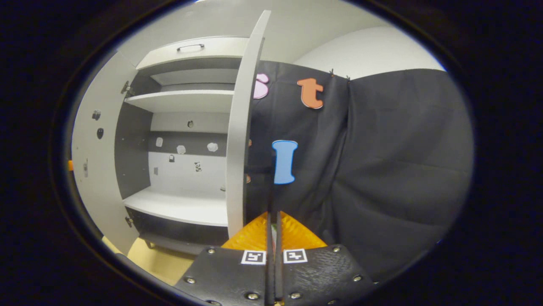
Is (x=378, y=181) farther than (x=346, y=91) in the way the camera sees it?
No

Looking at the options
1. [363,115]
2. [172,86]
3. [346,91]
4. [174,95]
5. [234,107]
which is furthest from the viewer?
[346,91]

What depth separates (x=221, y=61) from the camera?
342mm

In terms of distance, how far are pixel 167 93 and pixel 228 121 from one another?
343 millimetres

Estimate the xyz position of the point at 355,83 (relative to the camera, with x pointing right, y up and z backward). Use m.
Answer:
(0.628, 0.600, -0.753)

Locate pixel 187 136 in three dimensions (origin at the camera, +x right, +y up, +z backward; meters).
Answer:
(-0.413, 0.093, -0.574)

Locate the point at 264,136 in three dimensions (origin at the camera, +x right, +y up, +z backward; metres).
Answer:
(-0.039, 0.105, -0.772)

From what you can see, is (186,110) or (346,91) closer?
(186,110)

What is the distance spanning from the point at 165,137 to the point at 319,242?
0.749 metres

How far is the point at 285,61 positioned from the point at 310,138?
73.74 inches

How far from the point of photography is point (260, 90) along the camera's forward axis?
741 mm

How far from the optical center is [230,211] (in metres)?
0.117

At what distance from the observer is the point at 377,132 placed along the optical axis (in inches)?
22.91

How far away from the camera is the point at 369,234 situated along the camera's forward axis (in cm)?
46.2

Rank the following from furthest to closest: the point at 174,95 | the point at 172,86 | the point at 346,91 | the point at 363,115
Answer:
the point at 346,91
the point at 363,115
the point at 172,86
the point at 174,95

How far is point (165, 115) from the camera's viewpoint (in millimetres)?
510

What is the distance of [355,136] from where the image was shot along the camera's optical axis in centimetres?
71.3

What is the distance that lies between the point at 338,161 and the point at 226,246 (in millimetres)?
852

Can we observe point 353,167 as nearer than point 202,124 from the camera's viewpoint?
No

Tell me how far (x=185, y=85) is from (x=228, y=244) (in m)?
0.744

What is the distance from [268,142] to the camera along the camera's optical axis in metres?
0.773

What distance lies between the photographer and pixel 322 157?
78.0cm

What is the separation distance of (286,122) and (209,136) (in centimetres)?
43.3
